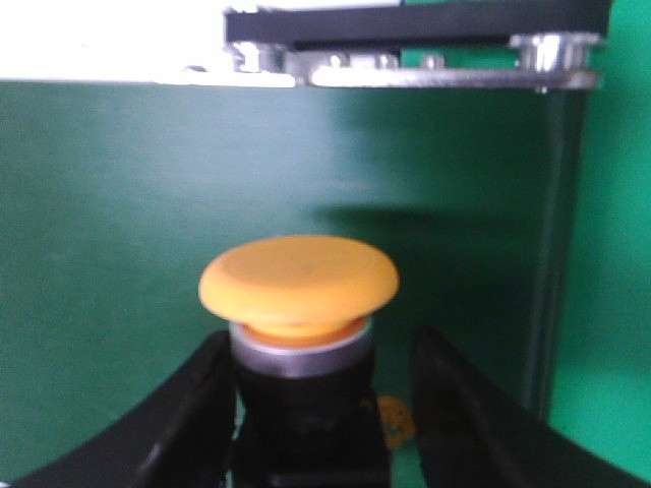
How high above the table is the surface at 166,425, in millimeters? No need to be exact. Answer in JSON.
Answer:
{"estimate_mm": 90}
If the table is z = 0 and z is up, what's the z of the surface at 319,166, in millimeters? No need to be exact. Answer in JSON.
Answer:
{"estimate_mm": 0}
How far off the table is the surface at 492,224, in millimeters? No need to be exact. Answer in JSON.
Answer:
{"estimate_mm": 0}
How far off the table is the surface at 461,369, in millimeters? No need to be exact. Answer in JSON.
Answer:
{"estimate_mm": 64}
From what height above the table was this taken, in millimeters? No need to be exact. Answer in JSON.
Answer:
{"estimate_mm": 153}
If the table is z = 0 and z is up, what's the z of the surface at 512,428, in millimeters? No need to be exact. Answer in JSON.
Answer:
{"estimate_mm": 83}
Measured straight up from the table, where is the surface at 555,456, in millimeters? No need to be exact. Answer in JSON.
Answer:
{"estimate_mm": 89}
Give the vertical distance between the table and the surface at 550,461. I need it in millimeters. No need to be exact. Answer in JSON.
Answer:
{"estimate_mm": 91}
